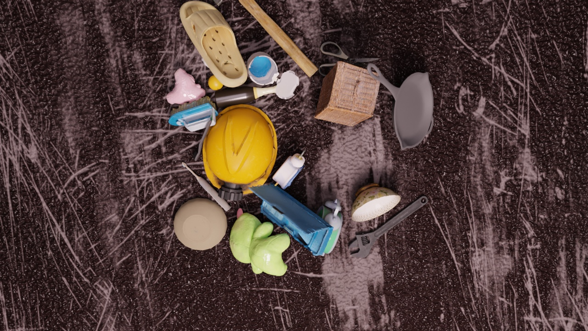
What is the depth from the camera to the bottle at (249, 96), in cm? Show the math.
Opposite edges: (215, 99), (276, 88)
Actual span across the view ≈ 16.7 cm
Apparent span = √((276 − 215)² + (99 − 88)²) = 62 px
Focal length ≈ 420 px
Depth = focal length × actual span / apparent span = 420 × 16.7 / 62 = 113.1 cm
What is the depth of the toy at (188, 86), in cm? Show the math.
Opposite edges: (167, 93), (205, 93)
Actual span across the view ≈ 10.2 cm
Apparent span = 205 − 167 = 38 px
Depth = focal length × actual span / apparent span = 420 × 10.2 / 38 = 112.7 cm
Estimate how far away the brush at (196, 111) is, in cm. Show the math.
Opposite edges: (168, 122), (215, 105)
Actual span across the view ≈ 13.3 cm
Apparent span = √((215 − 168)² + (122 − 105)²) = 50 px
Depth = focal length × actual span / apparent span = 420 × 13.3 / 50 = 111.7 cm
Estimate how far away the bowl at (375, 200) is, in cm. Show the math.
Opposite edges: (351, 216), (400, 196)
Actual span across the view ≈ 14.7 cm
Apparent span = √((400 − 351)² + (216 − 196)²) = 53 px
Depth = focal length × actual span / apparent span = 420 × 14.7 / 53 = 116.5 cm
